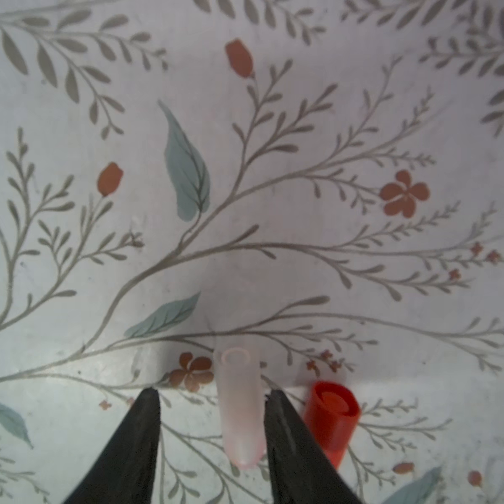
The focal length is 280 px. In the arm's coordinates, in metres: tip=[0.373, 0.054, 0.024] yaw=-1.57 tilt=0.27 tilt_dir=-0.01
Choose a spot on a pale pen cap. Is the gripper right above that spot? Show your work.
Pale pen cap: at (240, 410)
Spot straight below the gripper: (209, 385)
Offset right in the picture: about 0.011 m
Offset up in the picture: about -0.004 m
Picture right, in the arm's axes = (cos(yaw), sin(yaw)) = (cos(-1.57), sin(-1.57)) = (0.001, -1.000)
Picture up, in the arm's axes = (-sin(yaw), cos(yaw)) = (1.000, 0.001)
Move = offset right * picture right + offset up * picture up = 0.011 * (0.001, -1.000) + (-0.004) * (1.000, 0.001) = (-0.004, -0.011) m
New position = tip + move = (0.373, 0.054) + (-0.004, -0.011) = (0.369, 0.043) m
Distance to move = sqrt((-0.004)^2 + (-0.011)^2) = 0.012 m
Lined up (within 0.02 m)? 0.012 < 0.02, so yes
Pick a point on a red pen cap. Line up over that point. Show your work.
Red pen cap: at (332, 419)
Spot straight below the gripper: (209, 385)
Offset right in the picture: about 0.040 m
Offset up in the picture: about -0.002 m
Picture right, in the arm's axes = (cos(yaw), sin(yaw)) = (cos(-1.57), sin(-1.57)) = (0.001, -1.000)
Picture up, in the arm's axes = (-sin(yaw), cos(yaw)) = (1.000, 0.001)
Move = offset right * picture right + offset up * picture up = 0.040 * (0.001, -1.000) + (-0.002) * (1.000, 0.001) = (-0.002, -0.040) m
New position = tip + move = (0.373, 0.054) + (-0.002, -0.040) = (0.371, 0.014) m
Distance to move = sqrt((-0.002)^2 + (-0.040)^2) = 0.040 m
Lined up to begin with (within 0.02 m)? 0.040 >= 0.02, so no
